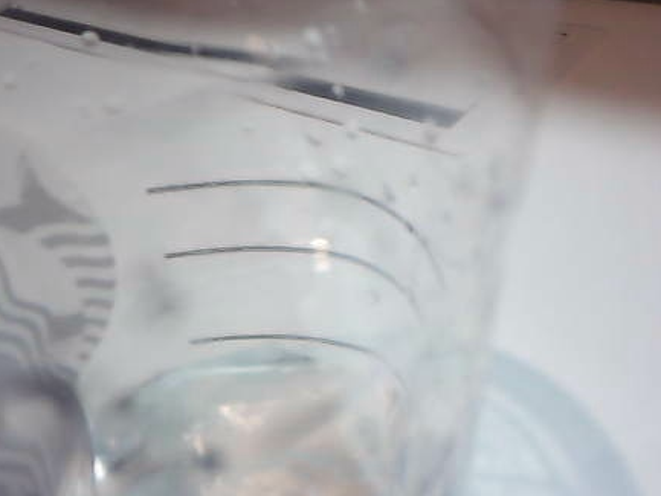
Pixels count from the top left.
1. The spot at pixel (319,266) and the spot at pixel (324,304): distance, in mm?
19 millimetres.
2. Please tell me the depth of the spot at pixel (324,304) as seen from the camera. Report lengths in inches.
8.4 inches.
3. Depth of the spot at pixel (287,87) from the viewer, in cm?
32.5 centimetres.
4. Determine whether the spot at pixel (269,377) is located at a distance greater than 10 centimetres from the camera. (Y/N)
Y.
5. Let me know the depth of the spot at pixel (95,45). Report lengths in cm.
35.7 centimetres.
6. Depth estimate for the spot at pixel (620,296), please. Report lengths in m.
0.192 metres.
